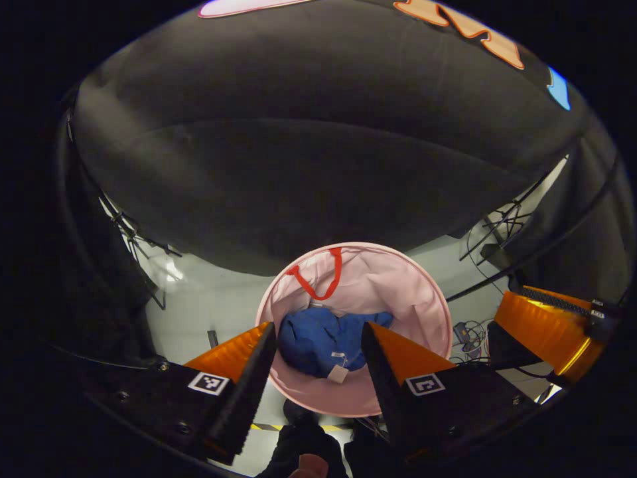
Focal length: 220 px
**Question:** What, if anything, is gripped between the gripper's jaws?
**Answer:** Nothing that can be seen

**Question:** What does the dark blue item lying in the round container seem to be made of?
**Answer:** It seems to be made of soft fabric.

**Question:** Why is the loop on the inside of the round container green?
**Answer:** The loop isn't green; it is red.

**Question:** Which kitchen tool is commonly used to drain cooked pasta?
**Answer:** A colander

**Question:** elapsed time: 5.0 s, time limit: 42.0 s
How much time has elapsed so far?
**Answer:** The elapsed time is 5.0 s.

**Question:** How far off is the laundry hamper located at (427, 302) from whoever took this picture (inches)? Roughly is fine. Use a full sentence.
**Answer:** As far as I can tell, the laundry hamper located at (427, 302) is 15 inches from the camera.

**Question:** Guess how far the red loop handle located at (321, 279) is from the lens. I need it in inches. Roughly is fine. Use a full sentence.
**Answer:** The distance between the lens and the red loop handle located at (321, 279) is 18 inches.

